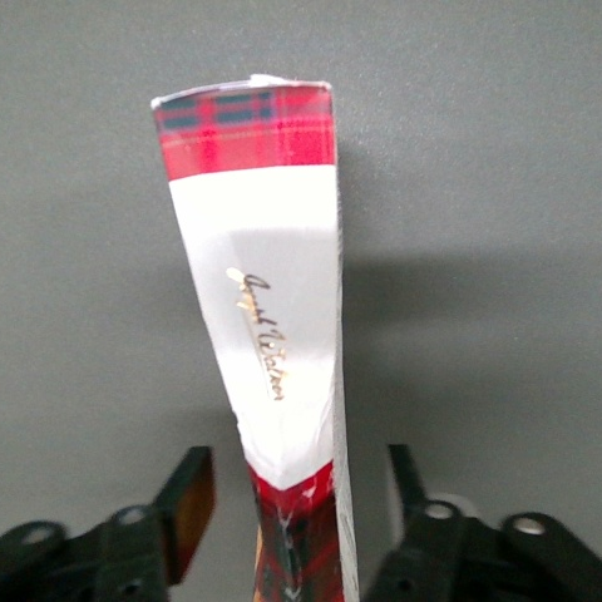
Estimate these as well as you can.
How far should you strafe to line up with the red cookie box at <264, 326>? (Unit: centimeters)
Answer: left by 0.3 centimetres
Tell me the up/down offset of the red cookie box at <264, 326> relative to the end effector's line of sight in the wrist image.
1) down by 5.6 centimetres
2) up by 5.6 centimetres
Answer: 2
Estimate the distance between the camera and the red cookie box at <264, 326>.
1) 11.2 centimetres
2) 17.4 centimetres
Answer: 1
